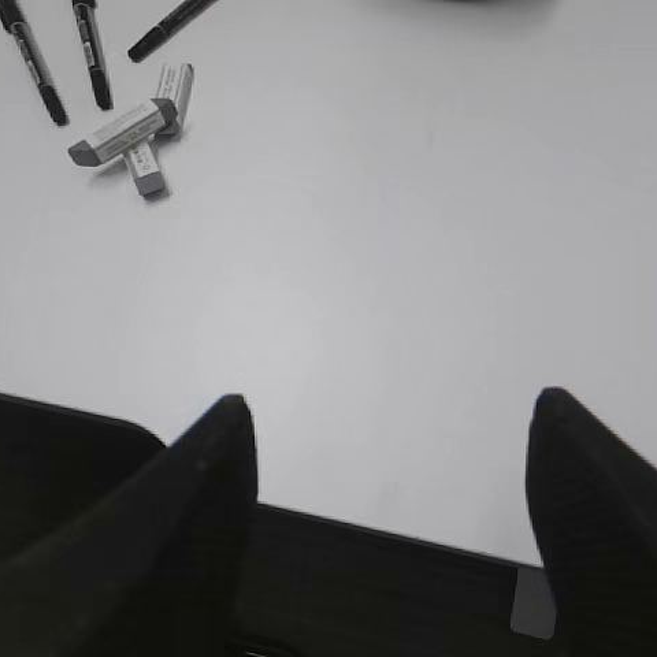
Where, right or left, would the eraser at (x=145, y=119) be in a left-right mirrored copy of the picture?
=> Right
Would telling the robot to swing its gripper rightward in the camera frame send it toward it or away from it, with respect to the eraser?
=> Away from it
